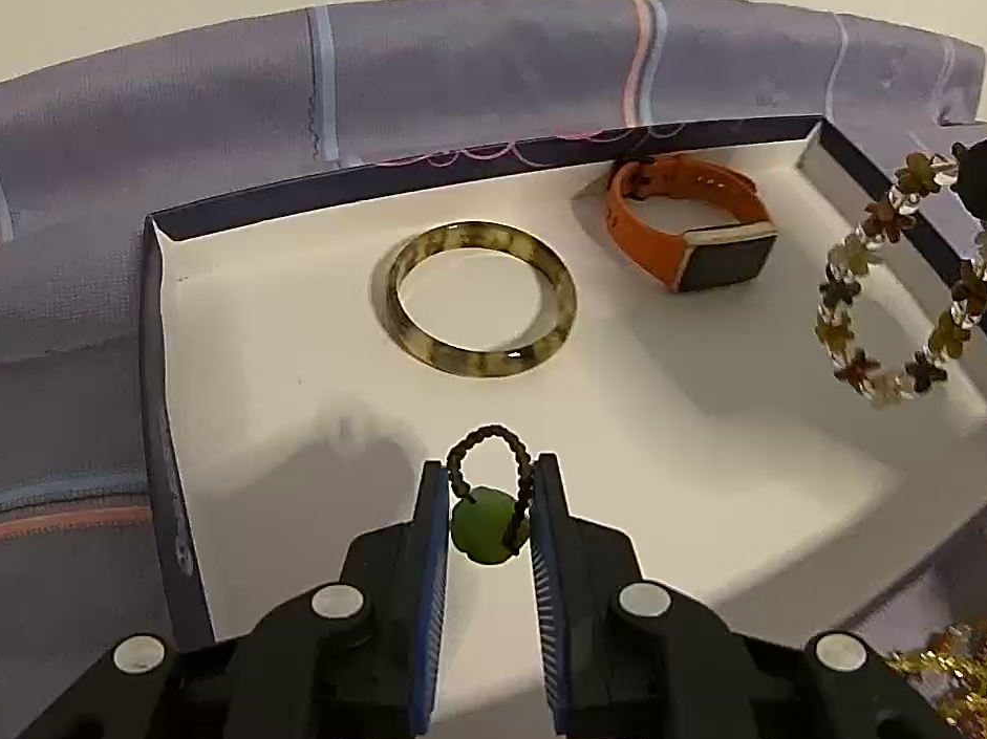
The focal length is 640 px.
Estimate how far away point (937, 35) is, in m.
0.408
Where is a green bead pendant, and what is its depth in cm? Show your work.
Position in the image: (484, 516)
Edges: (461, 499), (515, 553)
Size in the image = √((515 - 461)² + (553 - 499)²) = 76 px
Physical size ≈ 1.5 cm
Depth = focal length · physical size / size in the image = 640 · 1.5 / 76 = 12.6 cm
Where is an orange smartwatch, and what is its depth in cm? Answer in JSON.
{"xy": [711, 256], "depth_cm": 21.5}
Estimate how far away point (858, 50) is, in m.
0.369
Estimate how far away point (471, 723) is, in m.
0.130
